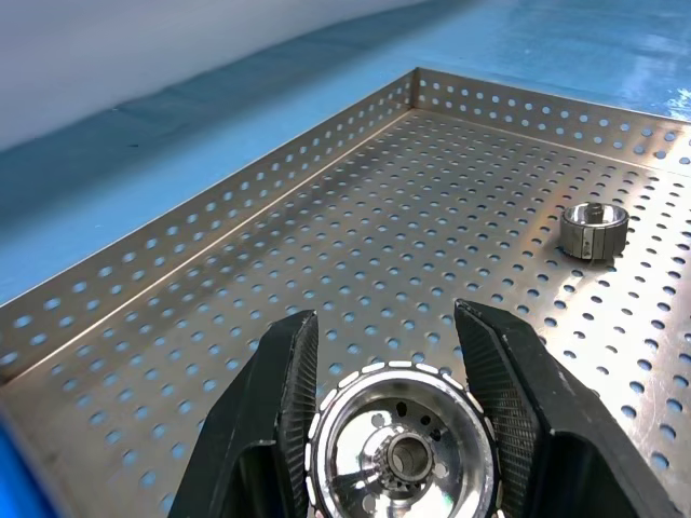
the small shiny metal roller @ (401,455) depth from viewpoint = 76 mm
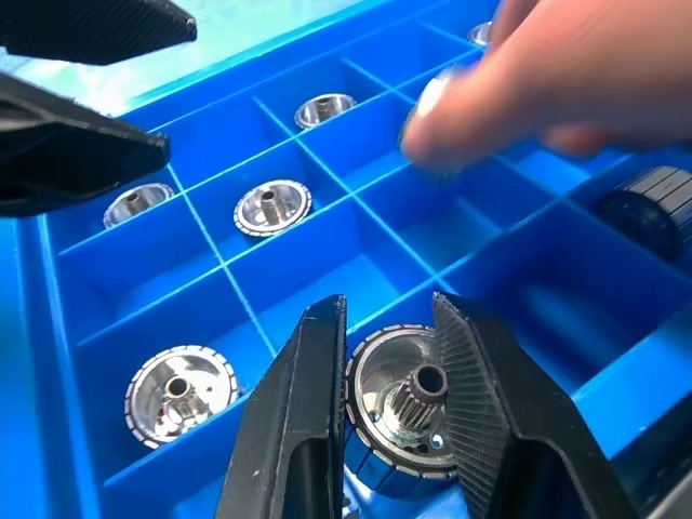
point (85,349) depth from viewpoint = 132 mm
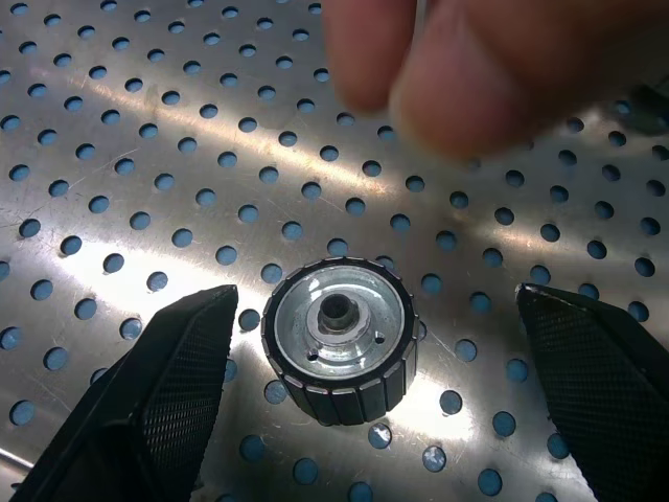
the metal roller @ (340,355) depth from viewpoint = 92 mm
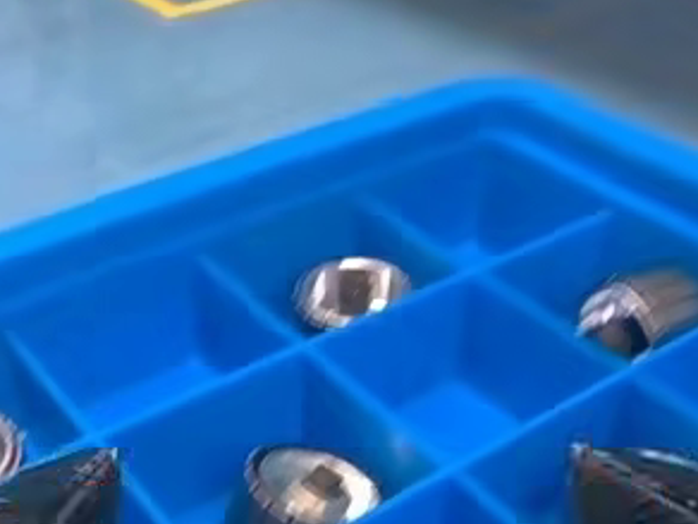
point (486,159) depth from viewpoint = 307 mm
